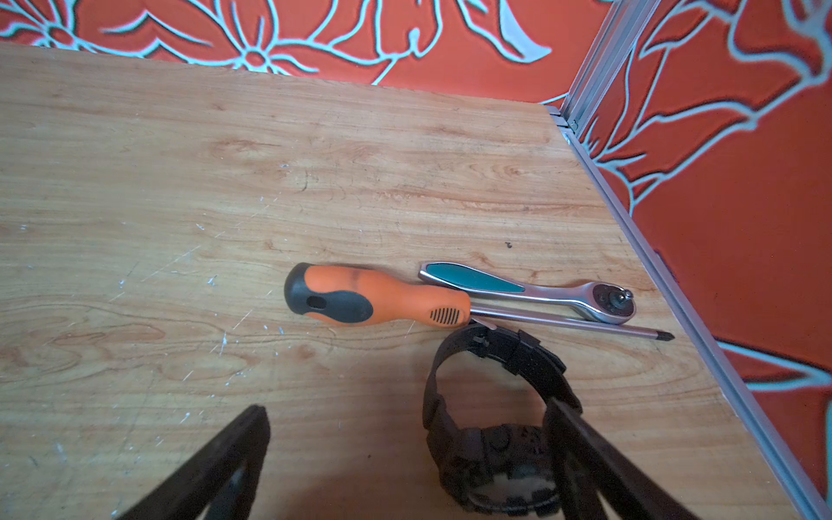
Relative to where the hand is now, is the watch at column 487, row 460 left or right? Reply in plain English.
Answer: To grasp the watch at column 487, row 460, the jaws have to slide right.
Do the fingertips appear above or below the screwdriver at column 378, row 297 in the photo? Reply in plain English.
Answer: The fingertips appear below the screwdriver at column 378, row 297 in the photo.
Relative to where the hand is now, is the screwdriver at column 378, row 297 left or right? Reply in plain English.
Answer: To grasp the screwdriver at column 378, row 297, the jaws have to slide left.
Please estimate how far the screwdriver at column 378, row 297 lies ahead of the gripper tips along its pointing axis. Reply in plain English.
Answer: The axial distance from the jaws to the screwdriver at column 378, row 297 is 7.6 cm.
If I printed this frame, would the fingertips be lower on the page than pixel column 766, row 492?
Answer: No.
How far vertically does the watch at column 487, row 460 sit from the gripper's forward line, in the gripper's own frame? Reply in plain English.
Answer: In the wrist camera image, the vertical offset of the watch at column 487, row 460 from the gripper's pointing line is 2.4 cm down.
